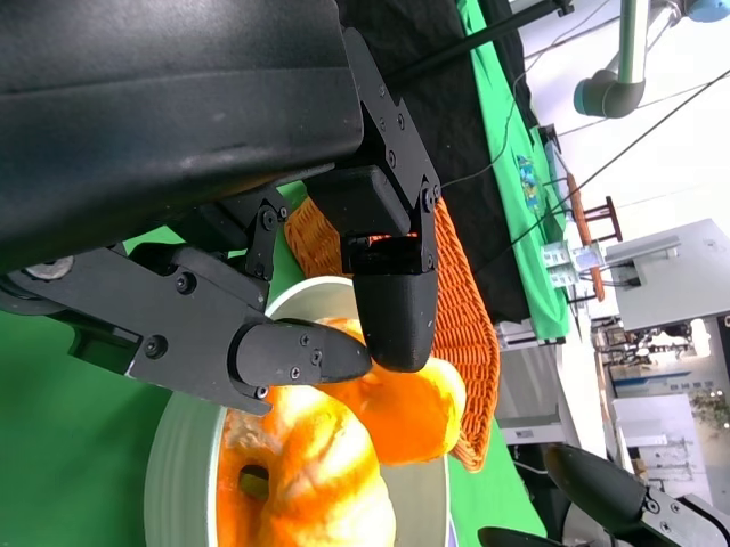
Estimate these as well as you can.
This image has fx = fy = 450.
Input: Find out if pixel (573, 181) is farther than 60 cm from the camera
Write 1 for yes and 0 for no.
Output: 1
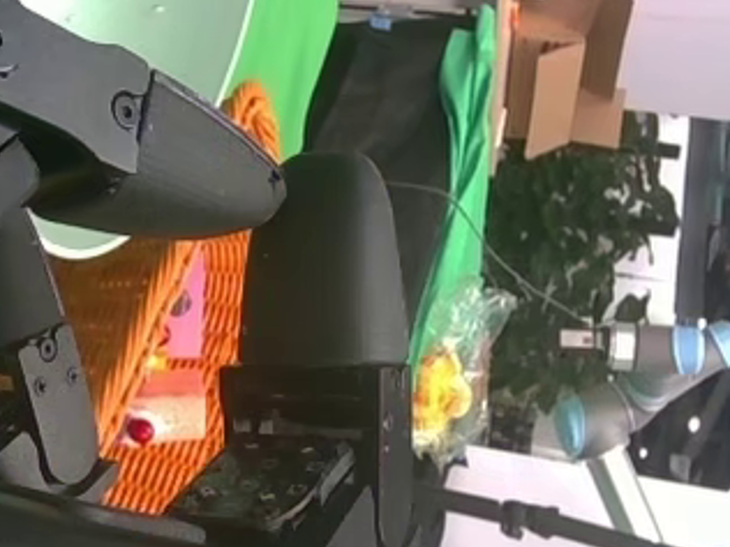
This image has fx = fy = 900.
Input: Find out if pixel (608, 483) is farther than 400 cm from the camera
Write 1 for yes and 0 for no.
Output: 0
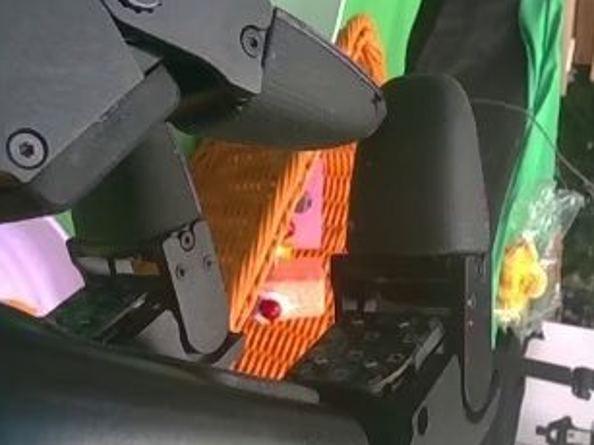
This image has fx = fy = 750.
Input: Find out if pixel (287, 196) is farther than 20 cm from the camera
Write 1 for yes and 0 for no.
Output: 1
